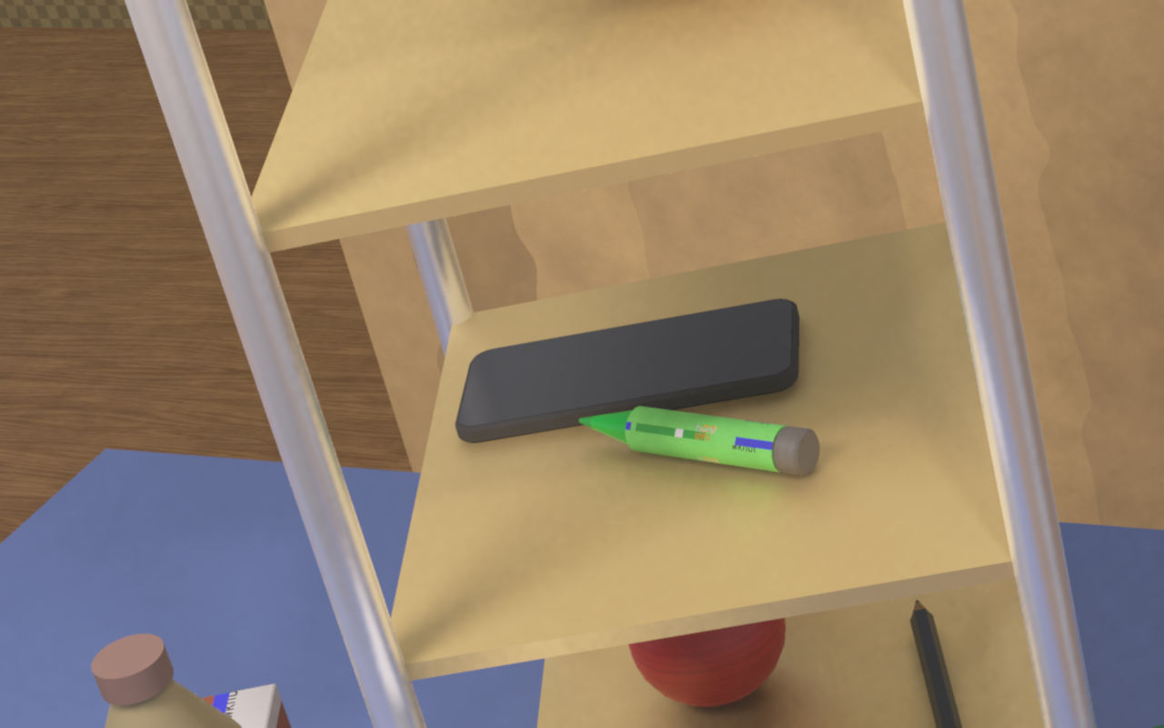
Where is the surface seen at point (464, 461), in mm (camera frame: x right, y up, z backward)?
(-49, -41, -1085)

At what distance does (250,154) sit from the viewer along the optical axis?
4597 millimetres

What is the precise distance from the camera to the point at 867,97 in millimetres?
857

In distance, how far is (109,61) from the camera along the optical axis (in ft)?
17.144

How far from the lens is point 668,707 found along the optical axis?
47.67 inches

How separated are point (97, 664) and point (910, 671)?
0.376 meters

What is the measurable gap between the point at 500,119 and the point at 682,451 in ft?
0.595

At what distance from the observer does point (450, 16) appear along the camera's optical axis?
1.022 metres

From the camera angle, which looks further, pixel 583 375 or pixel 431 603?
pixel 583 375

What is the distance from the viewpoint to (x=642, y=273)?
1701mm

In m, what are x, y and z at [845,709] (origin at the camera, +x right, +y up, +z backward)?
(0.119, -0.156, -1.177)

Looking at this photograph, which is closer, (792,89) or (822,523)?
(792,89)

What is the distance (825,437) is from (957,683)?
19.6 centimetres

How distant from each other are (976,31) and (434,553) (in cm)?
60.4

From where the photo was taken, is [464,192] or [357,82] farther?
[357,82]

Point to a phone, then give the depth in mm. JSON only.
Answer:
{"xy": [630, 369], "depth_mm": 1102}

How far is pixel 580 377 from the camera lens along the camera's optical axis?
1.107m

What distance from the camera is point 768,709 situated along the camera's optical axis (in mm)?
1191
